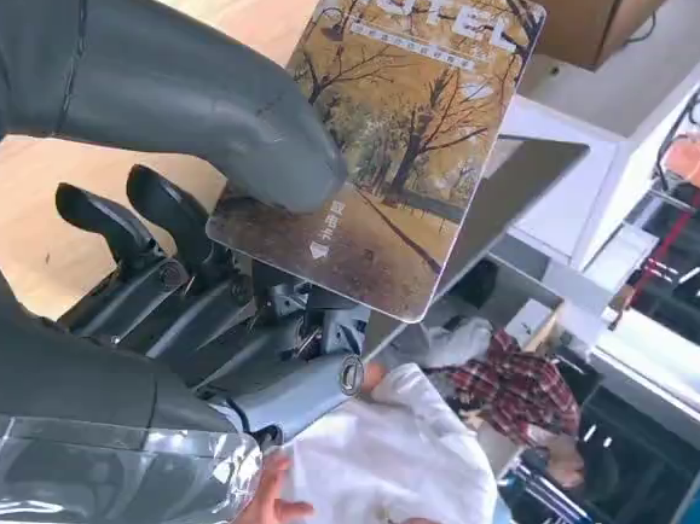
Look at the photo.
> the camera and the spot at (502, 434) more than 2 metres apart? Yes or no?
Yes
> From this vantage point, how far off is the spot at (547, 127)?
0.598 metres
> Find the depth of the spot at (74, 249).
0.408 metres
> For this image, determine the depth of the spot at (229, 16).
0.402 metres
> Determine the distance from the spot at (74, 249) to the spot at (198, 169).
0.125 metres
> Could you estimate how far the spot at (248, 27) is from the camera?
0.421 metres
